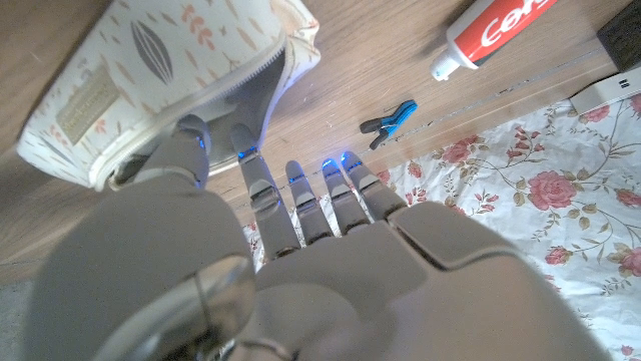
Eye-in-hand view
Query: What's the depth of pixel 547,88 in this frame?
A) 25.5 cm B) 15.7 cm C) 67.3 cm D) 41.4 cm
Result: D
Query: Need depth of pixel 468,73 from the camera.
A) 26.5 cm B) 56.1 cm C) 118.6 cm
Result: A
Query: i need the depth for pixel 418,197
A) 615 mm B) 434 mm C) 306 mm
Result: A
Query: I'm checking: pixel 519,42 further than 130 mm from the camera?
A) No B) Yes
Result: B
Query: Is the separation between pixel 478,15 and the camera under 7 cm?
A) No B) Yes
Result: A
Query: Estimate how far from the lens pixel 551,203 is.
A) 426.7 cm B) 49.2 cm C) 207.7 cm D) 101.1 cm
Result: B
